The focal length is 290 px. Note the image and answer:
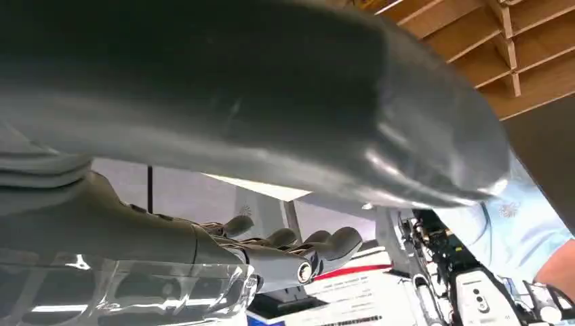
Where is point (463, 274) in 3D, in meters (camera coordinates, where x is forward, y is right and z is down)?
(1.768, 1.071, 0.667)

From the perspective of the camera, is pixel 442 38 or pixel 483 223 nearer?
pixel 442 38

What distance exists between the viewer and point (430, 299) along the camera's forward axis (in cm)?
186.6

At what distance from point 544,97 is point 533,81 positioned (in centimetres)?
1.4

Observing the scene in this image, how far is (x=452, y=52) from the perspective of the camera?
0.20 meters

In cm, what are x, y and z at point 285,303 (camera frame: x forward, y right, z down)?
(127.1, -0.9, 60.0)

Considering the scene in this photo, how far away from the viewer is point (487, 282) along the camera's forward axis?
5.545 feet

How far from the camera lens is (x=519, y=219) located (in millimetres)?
714

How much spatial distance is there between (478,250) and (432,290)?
4.350ft

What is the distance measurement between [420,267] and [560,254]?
137.9 centimetres

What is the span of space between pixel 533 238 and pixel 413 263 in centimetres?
135.5

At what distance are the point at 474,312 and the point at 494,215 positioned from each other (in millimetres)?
1301

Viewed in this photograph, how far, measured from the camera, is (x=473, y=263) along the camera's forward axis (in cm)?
179.5

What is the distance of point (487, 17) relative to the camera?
0.628 feet

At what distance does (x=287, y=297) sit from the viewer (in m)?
1.32

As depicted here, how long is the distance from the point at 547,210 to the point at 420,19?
748 millimetres

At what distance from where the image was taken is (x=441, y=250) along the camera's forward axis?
1.90 meters

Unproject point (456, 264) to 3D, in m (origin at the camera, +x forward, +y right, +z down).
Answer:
(1.855, 1.079, 0.634)

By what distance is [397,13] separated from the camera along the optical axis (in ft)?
0.61
